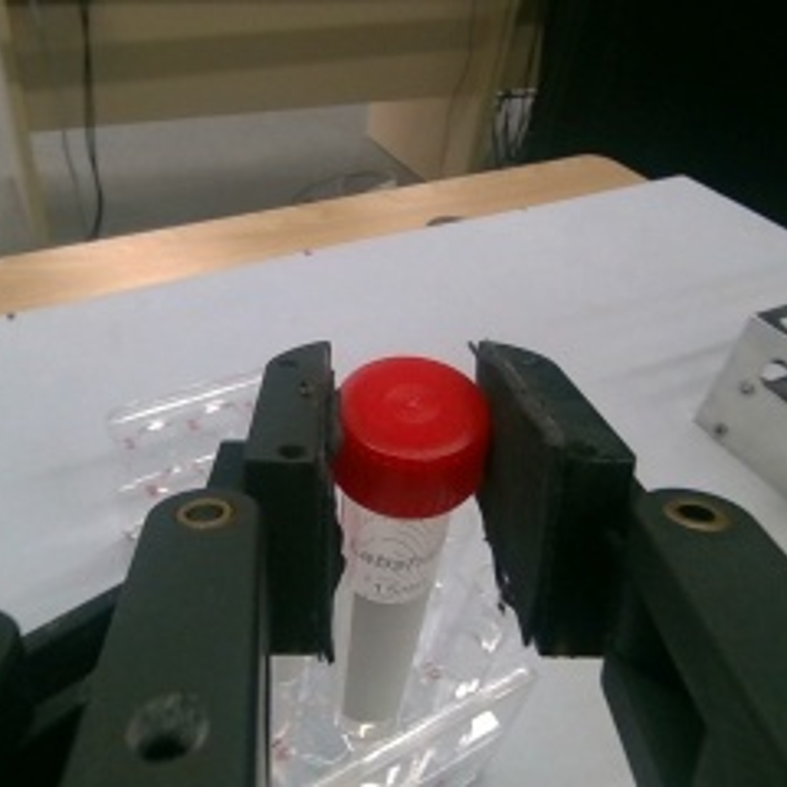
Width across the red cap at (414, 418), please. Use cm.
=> 2.0
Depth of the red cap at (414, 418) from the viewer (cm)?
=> 10.1
